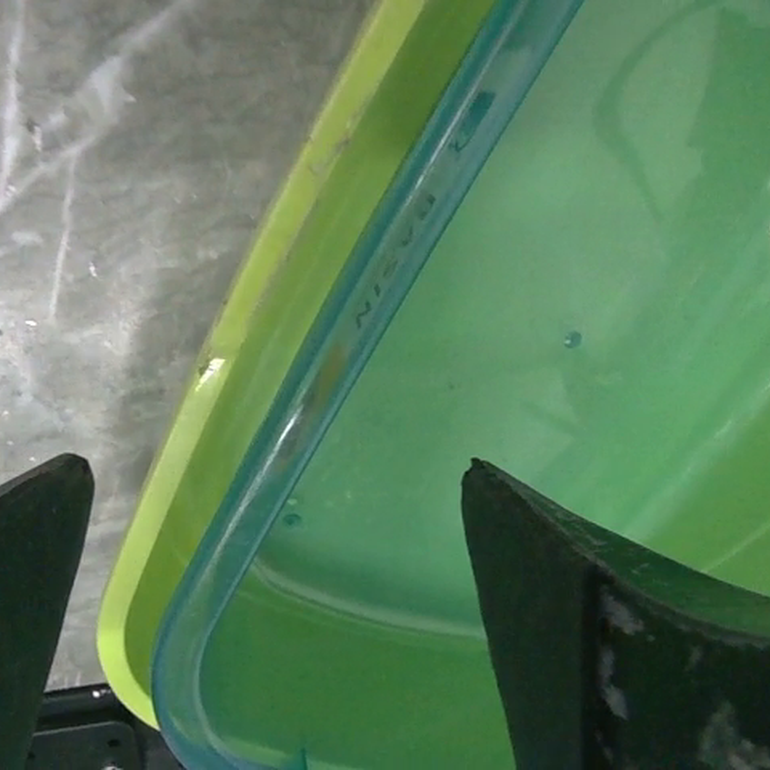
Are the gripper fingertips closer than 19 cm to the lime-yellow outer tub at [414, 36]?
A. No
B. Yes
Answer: B.
